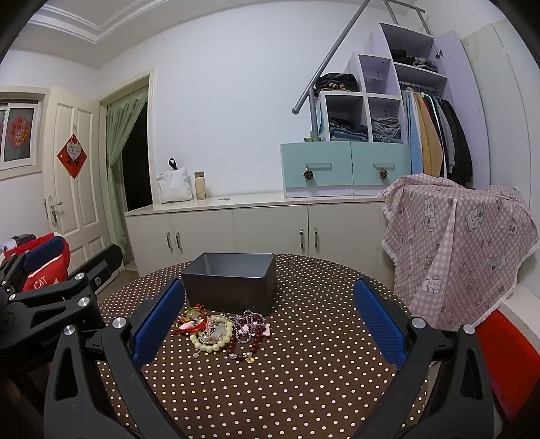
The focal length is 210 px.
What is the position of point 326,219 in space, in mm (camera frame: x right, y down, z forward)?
(275, -6, 986)

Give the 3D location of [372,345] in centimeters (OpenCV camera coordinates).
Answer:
(12.8, 15.4, 20.4)

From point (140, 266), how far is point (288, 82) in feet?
5.33

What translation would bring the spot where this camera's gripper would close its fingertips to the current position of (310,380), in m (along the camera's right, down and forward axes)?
(0.043, 0.132, 0.043)

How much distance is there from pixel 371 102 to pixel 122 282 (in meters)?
2.58

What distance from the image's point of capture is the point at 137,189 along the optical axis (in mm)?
2045

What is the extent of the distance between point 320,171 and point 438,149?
2.317 ft

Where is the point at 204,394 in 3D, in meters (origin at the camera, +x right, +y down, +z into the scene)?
(-0.068, 0.181, 0.155)

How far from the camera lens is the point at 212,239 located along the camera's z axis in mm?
1080

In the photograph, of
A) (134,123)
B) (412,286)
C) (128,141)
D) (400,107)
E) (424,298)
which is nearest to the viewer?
(424,298)

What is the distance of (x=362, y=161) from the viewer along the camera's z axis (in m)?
0.99

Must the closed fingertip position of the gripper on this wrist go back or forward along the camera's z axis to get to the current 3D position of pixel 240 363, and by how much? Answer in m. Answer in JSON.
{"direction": "forward", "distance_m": 0.075}

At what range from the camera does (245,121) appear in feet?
4.38

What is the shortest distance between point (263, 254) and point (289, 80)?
53.56 inches

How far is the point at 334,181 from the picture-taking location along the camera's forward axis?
1.03 meters

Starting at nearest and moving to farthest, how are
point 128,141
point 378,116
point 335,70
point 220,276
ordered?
1. point 220,276
2. point 378,116
3. point 335,70
4. point 128,141

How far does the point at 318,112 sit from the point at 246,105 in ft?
1.85

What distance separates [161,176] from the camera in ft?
4.54

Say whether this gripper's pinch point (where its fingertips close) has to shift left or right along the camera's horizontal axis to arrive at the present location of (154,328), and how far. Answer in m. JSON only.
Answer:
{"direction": "left", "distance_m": 0.050}

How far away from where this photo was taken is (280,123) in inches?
51.64

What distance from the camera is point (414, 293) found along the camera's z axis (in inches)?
26.37

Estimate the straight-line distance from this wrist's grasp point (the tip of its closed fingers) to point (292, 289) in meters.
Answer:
0.25

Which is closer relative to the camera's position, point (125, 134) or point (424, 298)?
point (424, 298)

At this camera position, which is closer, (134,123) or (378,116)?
(378,116)

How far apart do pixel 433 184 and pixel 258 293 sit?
101.4 cm

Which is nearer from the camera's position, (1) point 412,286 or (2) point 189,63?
(1) point 412,286

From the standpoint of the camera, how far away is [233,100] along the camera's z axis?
4.300 feet
